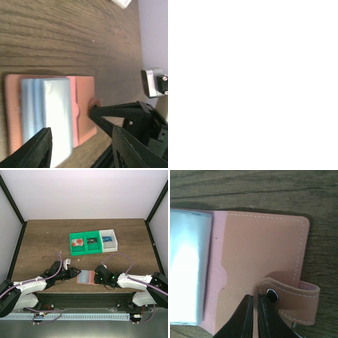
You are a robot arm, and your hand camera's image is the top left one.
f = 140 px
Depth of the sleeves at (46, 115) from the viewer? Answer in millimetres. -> Close to 146 millimetres.
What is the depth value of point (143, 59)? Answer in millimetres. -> Somewhere near 670 millimetres.
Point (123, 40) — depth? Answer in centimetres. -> Looks like 42.1 centimetres.
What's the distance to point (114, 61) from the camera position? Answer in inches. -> Looks like 13.9 inches.
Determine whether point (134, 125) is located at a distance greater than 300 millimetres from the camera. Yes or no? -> No
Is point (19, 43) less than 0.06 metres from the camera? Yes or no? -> No
